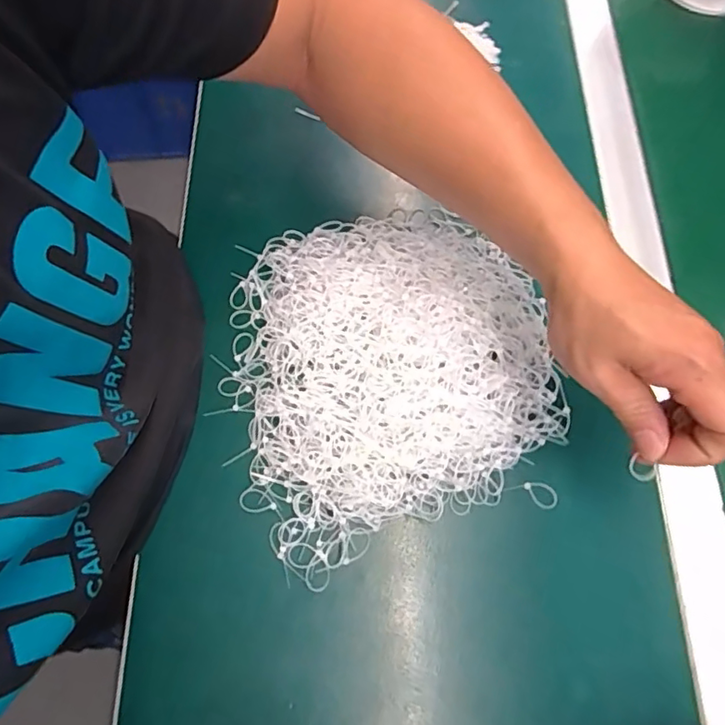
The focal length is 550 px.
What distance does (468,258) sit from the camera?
0.422m

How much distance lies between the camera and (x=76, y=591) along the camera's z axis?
256mm

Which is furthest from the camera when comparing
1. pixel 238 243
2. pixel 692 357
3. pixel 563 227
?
pixel 238 243

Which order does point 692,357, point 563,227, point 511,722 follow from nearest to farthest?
point 692,357, point 563,227, point 511,722

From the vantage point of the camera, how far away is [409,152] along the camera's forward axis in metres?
0.333

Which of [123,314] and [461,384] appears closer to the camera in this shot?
[123,314]

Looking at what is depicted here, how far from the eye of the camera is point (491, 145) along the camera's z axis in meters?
0.305

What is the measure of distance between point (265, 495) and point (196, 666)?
105 millimetres

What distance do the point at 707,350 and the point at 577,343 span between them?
59 mm

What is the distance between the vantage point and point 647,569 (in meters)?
0.370

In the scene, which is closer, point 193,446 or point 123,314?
point 123,314

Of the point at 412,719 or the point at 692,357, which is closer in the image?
the point at 692,357

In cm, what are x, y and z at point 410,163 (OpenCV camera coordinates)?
(3.0, -12.3, 34.0)

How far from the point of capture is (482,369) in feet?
1.239

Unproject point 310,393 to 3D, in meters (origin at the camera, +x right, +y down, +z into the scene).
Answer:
(-0.035, 0.020, 0.374)

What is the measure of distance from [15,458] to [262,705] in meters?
0.202

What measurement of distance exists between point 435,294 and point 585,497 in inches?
6.72

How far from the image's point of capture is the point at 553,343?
1.041 feet

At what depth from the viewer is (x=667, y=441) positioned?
0.305m

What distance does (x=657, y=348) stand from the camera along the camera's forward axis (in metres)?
0.279

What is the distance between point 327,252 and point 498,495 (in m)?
0.211

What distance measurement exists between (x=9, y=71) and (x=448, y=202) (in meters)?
0.233

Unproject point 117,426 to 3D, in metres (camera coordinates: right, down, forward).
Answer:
(-0.128, 0.033, 0.286)
